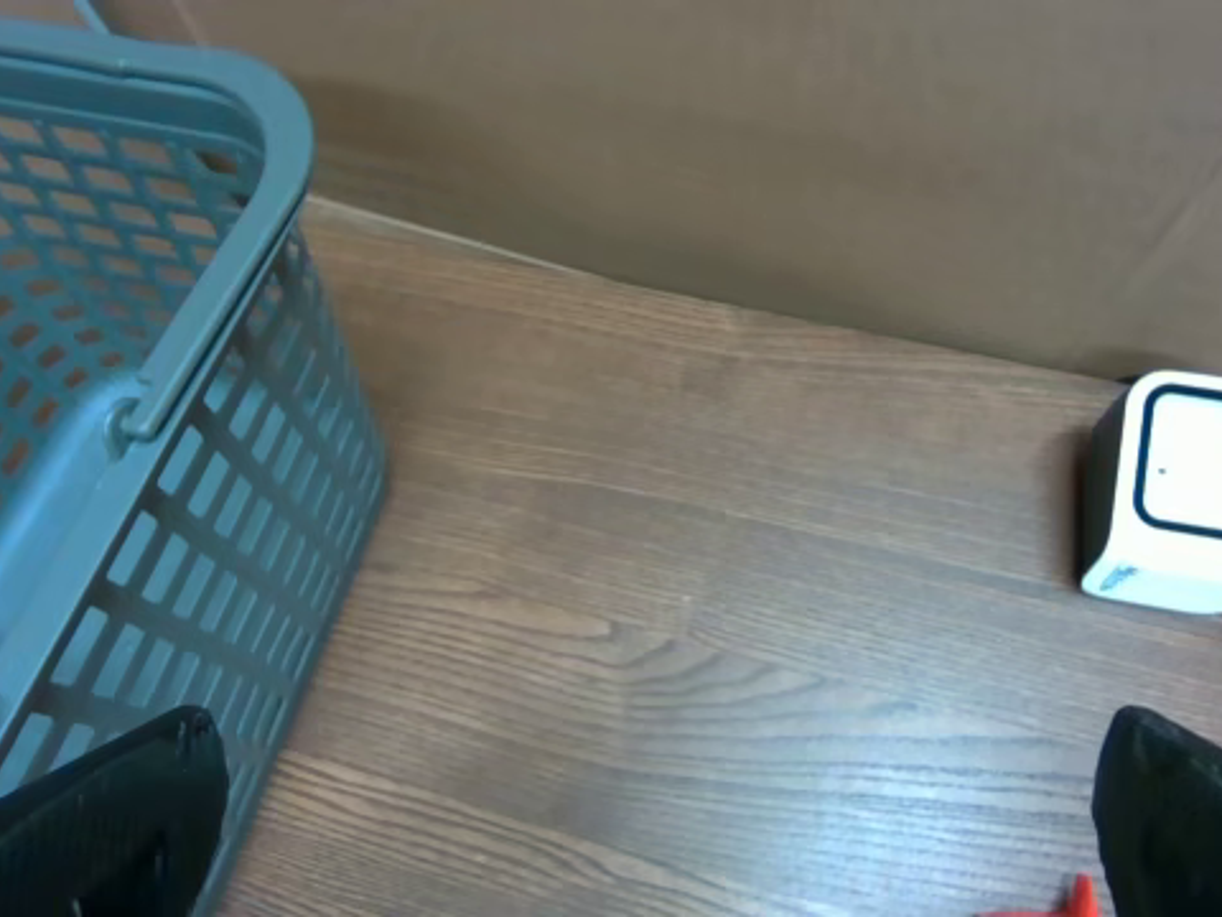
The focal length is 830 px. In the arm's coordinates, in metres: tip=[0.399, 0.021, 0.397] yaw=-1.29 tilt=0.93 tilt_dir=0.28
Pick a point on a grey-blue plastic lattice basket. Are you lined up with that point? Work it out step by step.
Grey-blue plastic lattice basket: pixel (110, 449)
Where the gripper would land if lowered vertically: (648, 859)
Error right in the picture ≈ -0.181 m
Error up in the picture ≈ 0.116 m
Picture right, in the arm's axes = (cos(yaw), sin(yaw)) = (cos(-1.29), sin(-1.29)) = (0.277, -0.961)
Picture up, in the arm's axes = (-sin(yaw), cos(yaw)) = (0.961, 0.277)
Move = error right × picture right + error up × picture up = -0.181 × (0.277, -0.961) + 0.116 × (0.961, 0.277) = (0.061, 0.206) m
New position = tip + move = (0.399, 0.021) + (0.061, 0.206) = (0.460, 0.227) m
Distance to move = √(0.061² + 0.206²) = 0.215 m
Lined up (within 0.02 m)? 0.215 ≥ 0.02, so no
